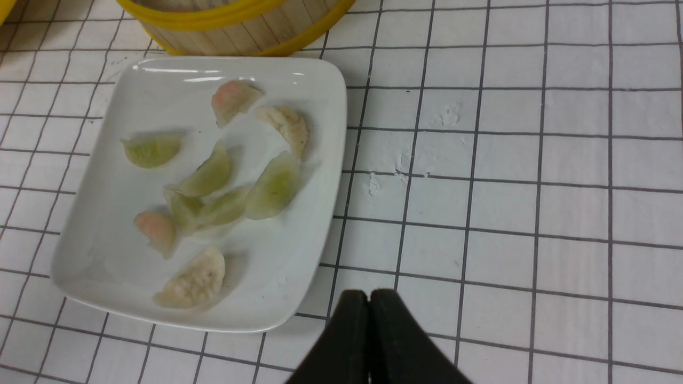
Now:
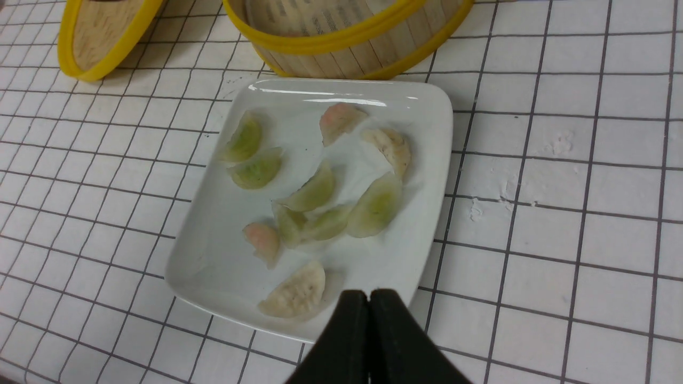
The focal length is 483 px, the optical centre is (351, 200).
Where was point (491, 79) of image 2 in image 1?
[383, 54]
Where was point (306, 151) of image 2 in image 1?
[200, 133]
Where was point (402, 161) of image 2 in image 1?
[299, 139]
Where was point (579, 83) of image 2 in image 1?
[464, 56]
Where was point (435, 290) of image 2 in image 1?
[337, 266]
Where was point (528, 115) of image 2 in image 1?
[419, 89]
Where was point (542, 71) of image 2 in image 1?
[430, 45]
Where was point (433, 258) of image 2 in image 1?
[333, 234]
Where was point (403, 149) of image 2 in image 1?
[299, 126]
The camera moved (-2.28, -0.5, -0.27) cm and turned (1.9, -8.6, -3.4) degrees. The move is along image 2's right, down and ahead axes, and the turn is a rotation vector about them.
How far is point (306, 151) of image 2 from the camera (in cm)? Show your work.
Same point in image 1: (200, 133)
Lens distortion: small
Corrected for the turn = (200, 133) rotated by (-1.9, 8.6, 3.4) degrees = (281, 145)
Parallax in x = 281 − 306 = -25 px
Pixels from centre = 281 − 351 = -70 px
Depth = (focal length × move right − pixels from centre × move ahead) / parallax = (483 × (-2.28) − (-70) × (-0.27)) / (-25) = (-1101.24 − 18.9) / (-25) = -1120.14 / (-25) = 44.8 cm
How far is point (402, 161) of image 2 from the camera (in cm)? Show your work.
Same point in image 1: (299, 139)
Lens distortion: small
Corrected for the turn = (299, 139) rotated by (-1.9, 8.6, 3.4) degrees = (375, 155)
Parallax in x = 375 − 402 = -27 px
Pixels from centre = 375 − 351 = 24 px
Depth = (focal length × move right − pixels from centre × move ahead) / parallax = (483 × (-2.28) − 24 × (-0.27)) / (-27) = (-1101.24 − (-6.48)) / (-27) = -1094.76 / (-27) = 40.5 cm
